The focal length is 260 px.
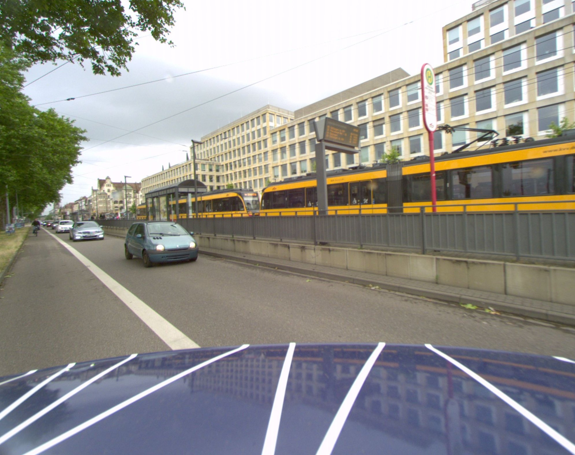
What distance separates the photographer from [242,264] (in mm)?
8811

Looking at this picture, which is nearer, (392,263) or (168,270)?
(392,263)

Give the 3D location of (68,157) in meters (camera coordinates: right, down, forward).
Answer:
(-17.61, -5.71, 21.46)

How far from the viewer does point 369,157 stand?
4157 centimetres

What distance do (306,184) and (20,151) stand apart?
75.6 ft

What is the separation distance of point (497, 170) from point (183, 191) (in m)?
14.8

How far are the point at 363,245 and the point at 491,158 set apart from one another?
8339 mm

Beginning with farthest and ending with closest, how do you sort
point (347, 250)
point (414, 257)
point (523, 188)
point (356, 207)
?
1. point (356, 207)
2. point (523, 188)
3. point (347, 250)
4. point (414, 257)

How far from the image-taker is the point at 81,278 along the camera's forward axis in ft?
25.5

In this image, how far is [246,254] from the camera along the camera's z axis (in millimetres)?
9403

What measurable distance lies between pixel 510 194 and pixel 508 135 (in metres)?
24.7

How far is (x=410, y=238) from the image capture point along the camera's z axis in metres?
5.27

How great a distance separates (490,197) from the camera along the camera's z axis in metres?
10.4

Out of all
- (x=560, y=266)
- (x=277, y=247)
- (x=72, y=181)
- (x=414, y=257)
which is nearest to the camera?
(x=560, y=266)

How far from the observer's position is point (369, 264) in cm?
586

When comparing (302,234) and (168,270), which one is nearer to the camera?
(302,234)

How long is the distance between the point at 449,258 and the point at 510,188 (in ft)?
34.4

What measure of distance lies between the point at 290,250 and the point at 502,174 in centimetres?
912

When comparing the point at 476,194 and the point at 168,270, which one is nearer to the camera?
the point at 168,270

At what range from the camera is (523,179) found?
960 cm

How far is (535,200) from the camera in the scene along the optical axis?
31.0 feet

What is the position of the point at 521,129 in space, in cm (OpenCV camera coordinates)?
(3015, -1257, 3256)

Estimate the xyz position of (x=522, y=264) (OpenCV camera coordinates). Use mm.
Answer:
(3639, 564, 4046)
